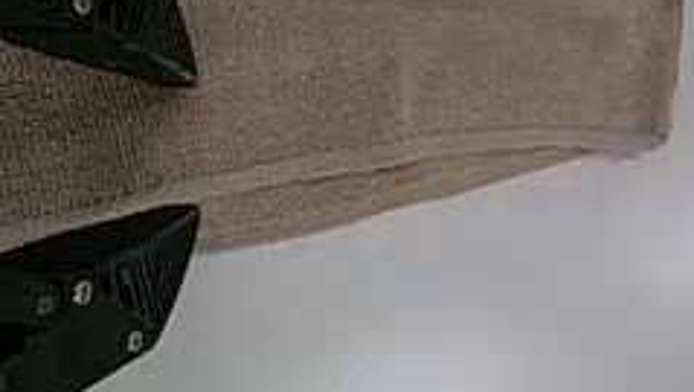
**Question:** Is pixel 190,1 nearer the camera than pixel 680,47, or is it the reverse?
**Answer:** Pixel 190,1.

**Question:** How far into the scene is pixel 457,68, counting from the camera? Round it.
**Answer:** ~0.27 m.

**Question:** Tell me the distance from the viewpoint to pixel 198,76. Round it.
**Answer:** ~0.21 m.

